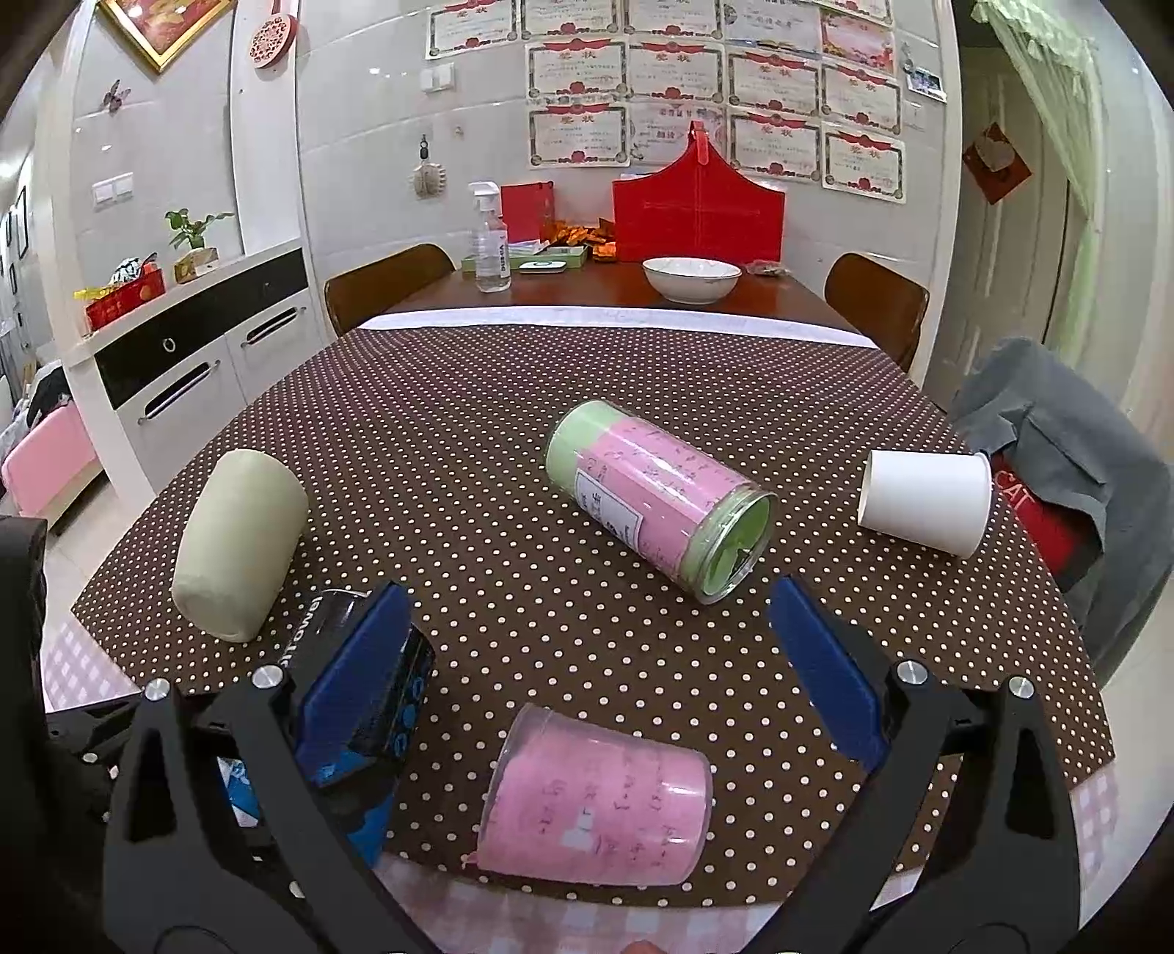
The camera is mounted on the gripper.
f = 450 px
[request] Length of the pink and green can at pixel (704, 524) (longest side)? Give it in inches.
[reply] Approximately 5.8 inches.
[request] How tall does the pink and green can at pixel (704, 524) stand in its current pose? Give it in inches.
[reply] Approximately 2.6 inches.
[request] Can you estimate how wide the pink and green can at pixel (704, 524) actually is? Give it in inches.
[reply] Approximately 2.5 inches.
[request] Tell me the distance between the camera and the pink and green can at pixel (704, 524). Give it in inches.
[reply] Approximately 8.3 inches.
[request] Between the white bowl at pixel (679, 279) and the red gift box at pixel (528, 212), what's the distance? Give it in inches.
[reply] Approximately 23.6 inches.
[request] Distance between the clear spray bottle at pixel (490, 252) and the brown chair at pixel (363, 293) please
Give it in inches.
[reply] Approximately 11.0 inches.
